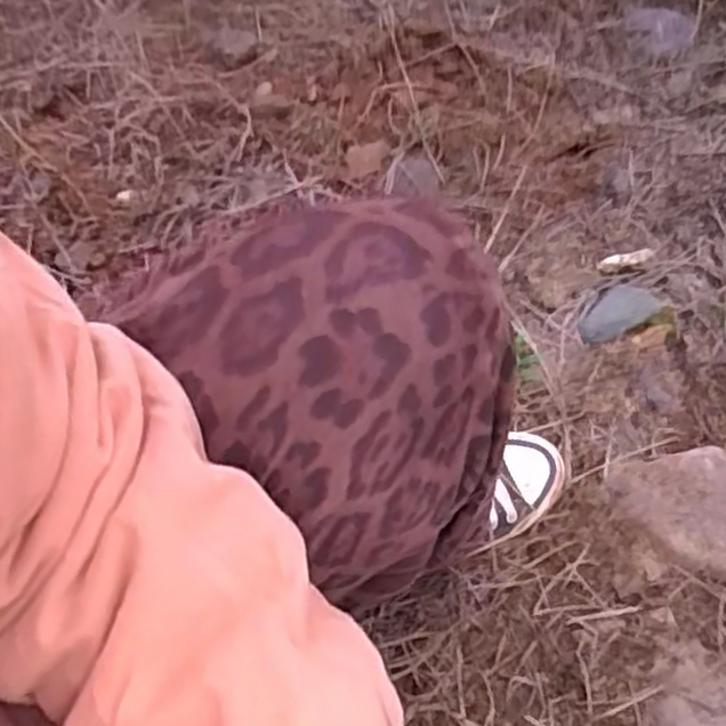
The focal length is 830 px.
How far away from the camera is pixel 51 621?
0.26 m

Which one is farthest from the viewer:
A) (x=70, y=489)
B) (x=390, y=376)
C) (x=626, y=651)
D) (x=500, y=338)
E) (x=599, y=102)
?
(x=599, y=102)

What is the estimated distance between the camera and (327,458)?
0.984ft

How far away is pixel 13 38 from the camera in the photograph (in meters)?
0.98

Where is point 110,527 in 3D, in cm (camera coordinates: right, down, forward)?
(-7.6, 5.1, 25.7)

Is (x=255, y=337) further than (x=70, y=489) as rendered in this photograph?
Yes

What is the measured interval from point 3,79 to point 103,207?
209 millimetres

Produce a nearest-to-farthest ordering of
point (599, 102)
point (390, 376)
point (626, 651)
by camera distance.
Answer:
1. point (390, 376)
2. point (626, 651)
3. point (599, 102)

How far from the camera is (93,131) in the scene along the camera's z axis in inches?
34.71

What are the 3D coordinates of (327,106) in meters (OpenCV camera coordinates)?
(-0.035, -0.269, 0.892)

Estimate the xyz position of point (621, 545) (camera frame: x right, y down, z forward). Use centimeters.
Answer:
(22.4, 15.7, 68.8)

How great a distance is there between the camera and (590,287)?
791 mm

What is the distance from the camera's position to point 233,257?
0.31 metres

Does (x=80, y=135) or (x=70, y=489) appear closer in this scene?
(x=70, y=489)

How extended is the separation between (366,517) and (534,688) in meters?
0.41

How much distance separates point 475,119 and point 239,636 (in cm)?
73.7

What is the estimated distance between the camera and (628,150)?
85.1cm

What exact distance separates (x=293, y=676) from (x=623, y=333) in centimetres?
58.0

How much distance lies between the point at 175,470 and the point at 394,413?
0.254 ft

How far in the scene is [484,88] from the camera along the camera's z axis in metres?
0.92

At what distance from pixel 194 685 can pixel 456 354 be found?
138 mm

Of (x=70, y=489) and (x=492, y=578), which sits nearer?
(x=70, y=489)

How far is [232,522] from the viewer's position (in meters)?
0.27
